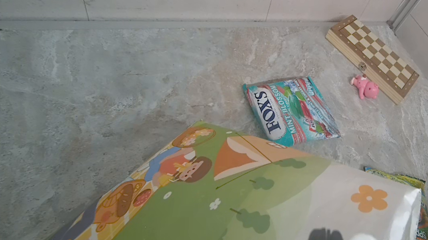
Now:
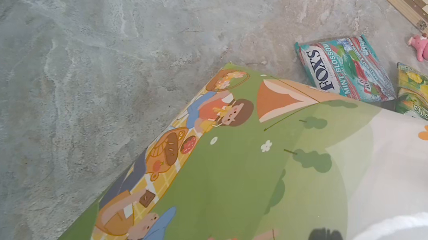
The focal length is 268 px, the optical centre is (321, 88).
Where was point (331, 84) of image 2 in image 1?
[277, 124]
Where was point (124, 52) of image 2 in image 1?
[54, 97]
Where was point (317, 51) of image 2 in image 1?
[265, 92]
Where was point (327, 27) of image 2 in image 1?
[275, 68]
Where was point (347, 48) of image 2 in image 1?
[294, 89]
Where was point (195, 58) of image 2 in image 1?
[135, 101]
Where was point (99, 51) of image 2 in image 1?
[23, 97]
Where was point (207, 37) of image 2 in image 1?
[149, 80]
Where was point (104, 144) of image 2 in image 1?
[21, 200]
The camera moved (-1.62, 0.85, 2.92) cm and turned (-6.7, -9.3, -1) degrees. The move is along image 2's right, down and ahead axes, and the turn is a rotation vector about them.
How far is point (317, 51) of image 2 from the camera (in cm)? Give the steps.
Same point in image 1: (265, 92)
Lens distortion: small
With the camera's turn undone = (265, 92) rotated by (6.7, 9.3, 1) degrees = (309, 60)
Shift in y = 60 - 51 = 9 px, too small to triangulate
Estimated depth ~ 48.3 cm
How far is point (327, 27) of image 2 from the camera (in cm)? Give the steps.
Same point in image 1: (275, 68)
Lens distortion: small
With the camera's turn undone = (275, 68) rotated by (6.7, 9.3, 1) degrees = (319, 36)
Shift in y = 36 - 27 = 9 px, too small to triangulate
Estimated depth ~ 52.3 cm
